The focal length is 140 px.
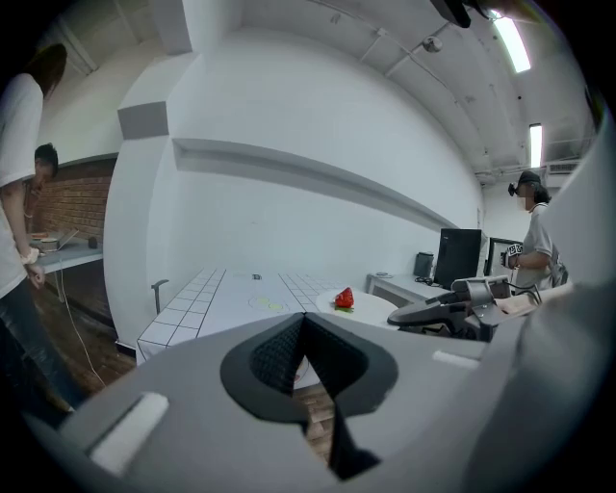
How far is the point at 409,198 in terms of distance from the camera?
1139mm

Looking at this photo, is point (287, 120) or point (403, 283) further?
point (403, 283)

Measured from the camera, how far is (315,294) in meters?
0.61

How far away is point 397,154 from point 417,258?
3.681 ft

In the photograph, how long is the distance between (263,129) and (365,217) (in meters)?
0.97

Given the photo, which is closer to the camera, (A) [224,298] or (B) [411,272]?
(A) [224,298]

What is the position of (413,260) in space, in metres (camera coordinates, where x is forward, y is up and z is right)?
(1.421, -0.170, 1.197)

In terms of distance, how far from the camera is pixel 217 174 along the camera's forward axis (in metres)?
0.76

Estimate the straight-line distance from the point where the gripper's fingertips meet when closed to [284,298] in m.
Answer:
0.44

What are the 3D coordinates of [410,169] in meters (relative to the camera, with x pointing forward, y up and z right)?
(1.133, 0.728, 0.995)

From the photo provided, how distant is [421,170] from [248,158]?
5.381ft

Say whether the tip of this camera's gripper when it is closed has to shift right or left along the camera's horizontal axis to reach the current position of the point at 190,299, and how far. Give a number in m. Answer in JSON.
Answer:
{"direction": "left", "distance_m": 0.368}

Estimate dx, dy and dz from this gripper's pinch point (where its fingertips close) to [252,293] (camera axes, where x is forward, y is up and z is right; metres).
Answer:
(0.408, -0.129, -0.215)

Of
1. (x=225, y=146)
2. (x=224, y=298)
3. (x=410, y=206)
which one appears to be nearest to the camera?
(x=224, y=298)

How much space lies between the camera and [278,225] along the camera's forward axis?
91.8 cm

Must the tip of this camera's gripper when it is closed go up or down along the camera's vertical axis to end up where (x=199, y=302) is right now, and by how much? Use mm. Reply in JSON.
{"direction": "down", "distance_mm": 120}

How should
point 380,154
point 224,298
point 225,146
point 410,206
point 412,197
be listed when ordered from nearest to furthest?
1. point 224,298
2. point 225,146
3. point 380,154
4. point 412,197
5. point 410,206

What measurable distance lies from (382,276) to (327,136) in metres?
1.15

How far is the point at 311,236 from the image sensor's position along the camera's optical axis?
99.6cm

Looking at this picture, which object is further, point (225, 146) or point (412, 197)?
point (412, 197)

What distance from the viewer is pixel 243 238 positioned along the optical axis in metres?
0.85

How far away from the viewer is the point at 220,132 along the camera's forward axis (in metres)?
0.62

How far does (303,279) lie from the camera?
2.630ft

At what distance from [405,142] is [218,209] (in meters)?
1.76

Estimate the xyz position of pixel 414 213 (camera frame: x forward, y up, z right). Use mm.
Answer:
(1368, 354, 1179)

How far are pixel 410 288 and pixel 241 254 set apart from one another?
1.16 metres

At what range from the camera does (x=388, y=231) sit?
49.07 inches
